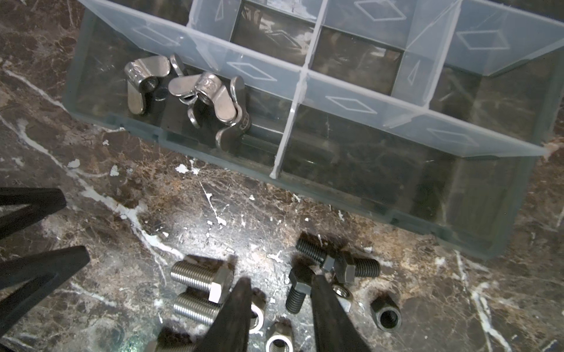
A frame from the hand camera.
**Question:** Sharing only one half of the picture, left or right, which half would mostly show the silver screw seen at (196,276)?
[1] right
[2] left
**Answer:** [2]

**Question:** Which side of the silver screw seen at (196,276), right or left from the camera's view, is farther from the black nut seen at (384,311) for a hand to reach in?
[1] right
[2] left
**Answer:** [2]

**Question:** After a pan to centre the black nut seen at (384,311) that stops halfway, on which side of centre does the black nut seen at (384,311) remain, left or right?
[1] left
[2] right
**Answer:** [2]

